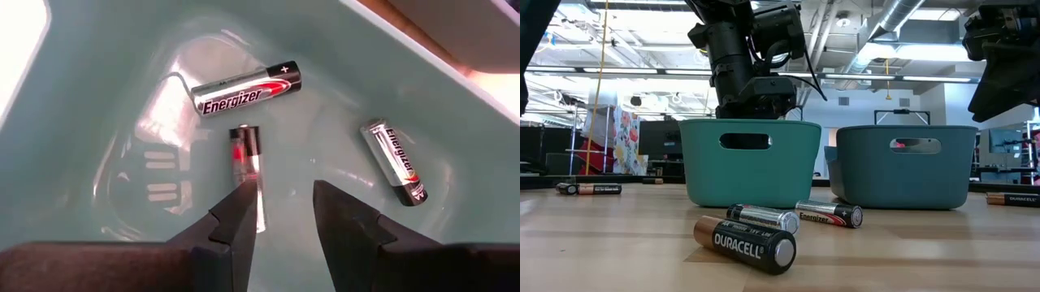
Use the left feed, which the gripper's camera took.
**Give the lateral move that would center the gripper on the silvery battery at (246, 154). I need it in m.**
left 0.02 meters

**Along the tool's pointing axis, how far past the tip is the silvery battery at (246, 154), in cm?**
2 centimeters

